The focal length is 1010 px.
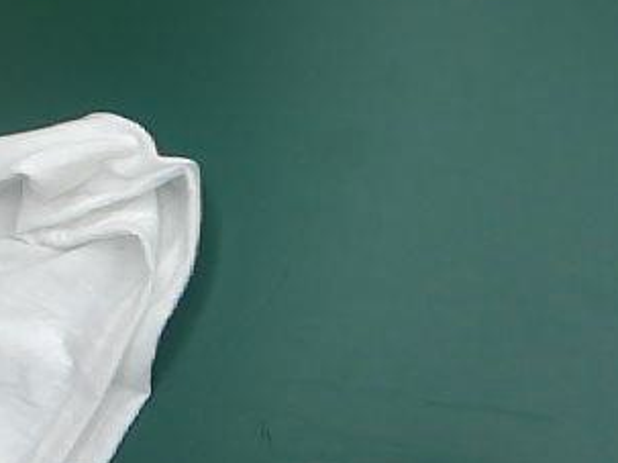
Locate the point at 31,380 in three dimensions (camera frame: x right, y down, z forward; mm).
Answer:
(-111, 60, 395)

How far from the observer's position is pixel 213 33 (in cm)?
43.7

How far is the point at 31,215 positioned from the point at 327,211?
0.409ft

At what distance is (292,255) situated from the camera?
0.403 m

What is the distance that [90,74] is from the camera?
438 mm

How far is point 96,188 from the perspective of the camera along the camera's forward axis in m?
0.417

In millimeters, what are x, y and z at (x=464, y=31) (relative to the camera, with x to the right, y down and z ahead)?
(62, -81, 424)

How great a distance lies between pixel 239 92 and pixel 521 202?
0.123 metres

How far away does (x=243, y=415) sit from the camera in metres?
0.385

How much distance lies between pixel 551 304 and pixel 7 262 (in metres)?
0.217

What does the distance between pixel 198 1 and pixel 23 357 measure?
17.2 cm

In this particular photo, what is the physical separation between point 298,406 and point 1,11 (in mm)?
227

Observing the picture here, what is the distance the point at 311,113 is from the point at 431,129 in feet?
0.160

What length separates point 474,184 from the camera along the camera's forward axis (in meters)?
0.404

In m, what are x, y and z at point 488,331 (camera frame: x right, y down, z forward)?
(0.066, 0.038, 0.386)

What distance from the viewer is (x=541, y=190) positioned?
400 mm

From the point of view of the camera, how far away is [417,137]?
413mm

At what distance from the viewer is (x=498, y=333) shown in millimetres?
385
